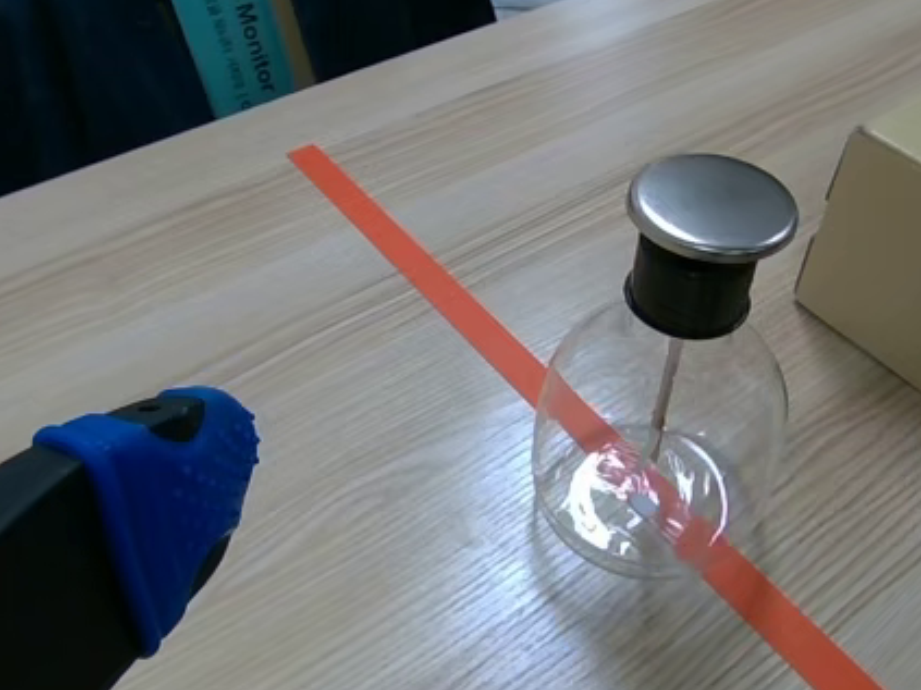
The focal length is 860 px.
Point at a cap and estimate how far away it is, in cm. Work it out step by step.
Position in the image: (710, 214)
Endpoints: (709, 336), (714, 156)
Apparent size = √((714 - 709)² + (336 - 156)²) = 180 px
Physical size ≈ 5.4 cm
Distance from the camera = focal length · physical size / apparent size = 860 · 5.4 / 180 = 25.8 cm
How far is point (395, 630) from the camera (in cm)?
32.3
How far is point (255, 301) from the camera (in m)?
0.438
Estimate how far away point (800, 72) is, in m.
0.586
